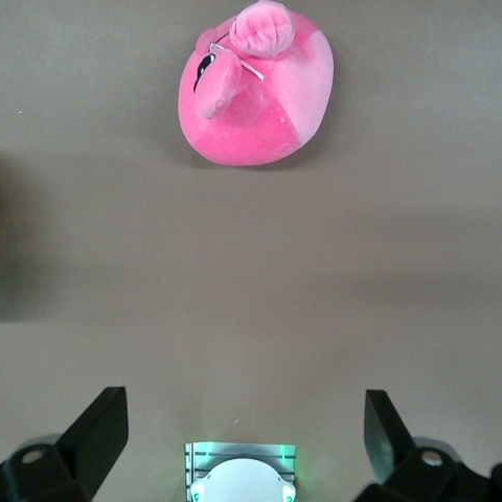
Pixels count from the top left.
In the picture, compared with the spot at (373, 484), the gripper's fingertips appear higher.
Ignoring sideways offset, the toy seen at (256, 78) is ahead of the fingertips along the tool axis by 0.236 metres.
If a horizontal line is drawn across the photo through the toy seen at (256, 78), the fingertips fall below it.
